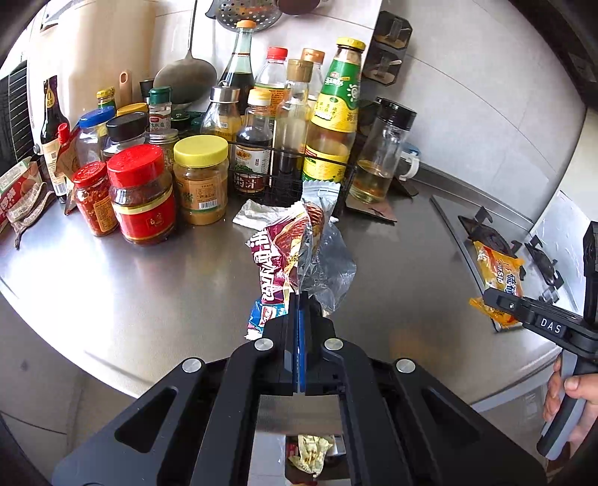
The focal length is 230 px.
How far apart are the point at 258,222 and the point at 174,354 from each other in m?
0.204

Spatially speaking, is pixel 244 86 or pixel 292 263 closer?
pixel 292 263

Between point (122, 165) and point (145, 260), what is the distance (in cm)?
11.9

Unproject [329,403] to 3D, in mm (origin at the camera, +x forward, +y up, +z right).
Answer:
(173, -151, 28)

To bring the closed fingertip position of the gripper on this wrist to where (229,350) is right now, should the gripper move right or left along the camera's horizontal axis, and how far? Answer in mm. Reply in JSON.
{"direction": "left", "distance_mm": 66}

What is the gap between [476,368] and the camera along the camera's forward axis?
210 millimetres

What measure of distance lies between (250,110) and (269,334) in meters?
0.288

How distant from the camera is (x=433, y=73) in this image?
0.393 meters

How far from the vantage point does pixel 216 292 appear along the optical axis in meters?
0.235

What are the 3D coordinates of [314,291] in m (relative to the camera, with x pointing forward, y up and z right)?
(0.135, -0.030, 0.009)

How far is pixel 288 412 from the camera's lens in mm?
161

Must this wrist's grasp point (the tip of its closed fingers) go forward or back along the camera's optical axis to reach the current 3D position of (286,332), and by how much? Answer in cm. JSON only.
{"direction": "back", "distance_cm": 4.1}

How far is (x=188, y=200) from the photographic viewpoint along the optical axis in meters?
0.267

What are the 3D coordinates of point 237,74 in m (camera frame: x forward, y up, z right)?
(0.283, 0.260, -0.096)

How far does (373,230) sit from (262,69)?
313 mm

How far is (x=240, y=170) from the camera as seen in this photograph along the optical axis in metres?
0.320

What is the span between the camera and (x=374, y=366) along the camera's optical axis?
72 mm

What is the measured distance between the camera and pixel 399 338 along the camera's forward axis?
23.5 centimetres

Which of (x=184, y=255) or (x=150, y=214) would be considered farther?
(x=184, y=255)

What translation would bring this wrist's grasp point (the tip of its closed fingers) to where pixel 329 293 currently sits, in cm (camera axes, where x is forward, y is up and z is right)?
(0.9, 0.2, 1.9)

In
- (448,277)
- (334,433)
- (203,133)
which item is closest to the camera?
(334,433)

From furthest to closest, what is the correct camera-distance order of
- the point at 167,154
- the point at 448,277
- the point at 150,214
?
the point at 448,277 > the point at 167,154 > the point at 150,214

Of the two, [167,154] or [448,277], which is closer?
[167,154]

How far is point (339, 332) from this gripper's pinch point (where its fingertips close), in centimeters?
12.7

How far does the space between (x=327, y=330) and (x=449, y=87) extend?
669 millimetres

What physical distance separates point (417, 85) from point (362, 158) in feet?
1.020

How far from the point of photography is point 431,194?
563 millimetres
